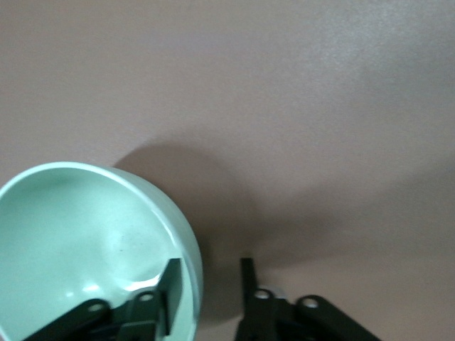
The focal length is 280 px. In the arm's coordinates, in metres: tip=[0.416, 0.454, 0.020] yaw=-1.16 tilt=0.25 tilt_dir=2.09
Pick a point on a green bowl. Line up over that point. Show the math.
Green bowl: at (89, 231)
Where the gripper would land: (211, 271)
Gap right in the image ≈ -0.080 m
Gap up in the image ≈ 0.021 m
Image right, in the arm's axes = (cos(yaw), sin(yaw)) = (cos(-1.16), sin(-1.16)) = (0.399, -0.917)
Image up, in the arm's axes = (-sin(yaw), cos(yaw)) = (0.917, 0.399)
Move = gap right × image right + gap up × image up = -0.080 × (0.399, -0.917) + 0.021 × (0.917, 0.399) = (-0.013, 0.082) m
New position = tip + move = (0.416, 0.454) + (-0.013, 0.082) = (0.403, 0.536) m
Length of the move = √((-0.013)² + 0.082²) = 0.083 m
Lined up to begin with (within 0.02 m)? 0.083 ≥ 0.02, so no
